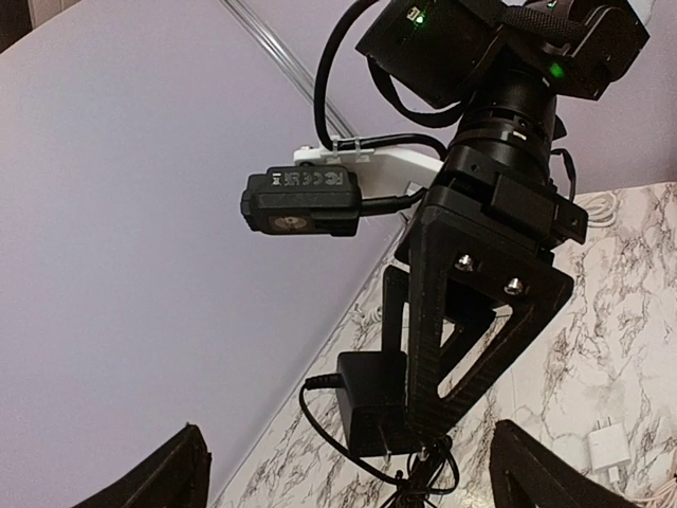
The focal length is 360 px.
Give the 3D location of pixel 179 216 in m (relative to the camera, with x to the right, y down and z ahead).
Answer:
(-0.318, -0.085, 0.632)

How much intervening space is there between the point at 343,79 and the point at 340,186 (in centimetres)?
71.2

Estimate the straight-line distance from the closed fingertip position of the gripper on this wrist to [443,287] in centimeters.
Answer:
6.2

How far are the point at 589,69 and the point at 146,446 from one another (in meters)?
0.802

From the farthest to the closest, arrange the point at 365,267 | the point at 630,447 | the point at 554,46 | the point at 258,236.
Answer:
the point at 365,267
the point at 258,236
the point at 630,447
the point at 554,46

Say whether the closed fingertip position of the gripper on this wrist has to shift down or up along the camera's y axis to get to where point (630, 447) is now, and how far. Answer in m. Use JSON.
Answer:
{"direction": "down", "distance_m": 0.141}

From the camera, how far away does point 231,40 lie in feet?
2.283

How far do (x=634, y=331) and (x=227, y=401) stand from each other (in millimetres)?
707

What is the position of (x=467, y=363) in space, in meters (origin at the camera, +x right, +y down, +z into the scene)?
(0.180, 0.152, 0.494)

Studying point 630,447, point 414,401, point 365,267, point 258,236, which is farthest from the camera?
point 365,267

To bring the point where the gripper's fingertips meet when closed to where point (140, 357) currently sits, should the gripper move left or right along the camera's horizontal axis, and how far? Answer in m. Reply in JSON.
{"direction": "left", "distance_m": 0.380}

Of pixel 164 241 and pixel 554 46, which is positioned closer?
pixel 554 46

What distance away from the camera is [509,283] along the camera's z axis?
0.119 m

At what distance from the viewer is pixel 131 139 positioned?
575 mm

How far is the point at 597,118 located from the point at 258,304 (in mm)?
738

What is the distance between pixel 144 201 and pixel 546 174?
0.651m

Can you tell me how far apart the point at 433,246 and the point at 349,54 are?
0.716 metres

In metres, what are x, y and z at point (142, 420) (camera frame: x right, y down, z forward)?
(-0.386, 0.303, 0.558)

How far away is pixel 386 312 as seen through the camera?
0.182 meters

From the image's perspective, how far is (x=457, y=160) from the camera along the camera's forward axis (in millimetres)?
123

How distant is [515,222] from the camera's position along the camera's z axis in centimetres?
11.9

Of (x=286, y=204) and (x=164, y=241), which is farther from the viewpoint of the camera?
(x=164, y=241)

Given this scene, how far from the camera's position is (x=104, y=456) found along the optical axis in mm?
502

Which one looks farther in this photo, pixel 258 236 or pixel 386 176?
pixel 258 236

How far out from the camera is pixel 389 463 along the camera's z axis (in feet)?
1.466

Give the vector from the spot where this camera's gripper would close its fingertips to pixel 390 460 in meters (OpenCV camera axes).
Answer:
(0.063, 0.229, 0.356)

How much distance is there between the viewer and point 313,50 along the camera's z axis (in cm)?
71.8
